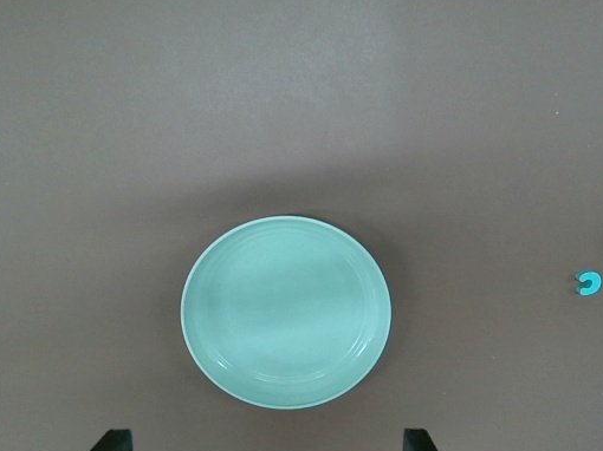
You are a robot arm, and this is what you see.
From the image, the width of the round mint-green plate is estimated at 0.20 metres.
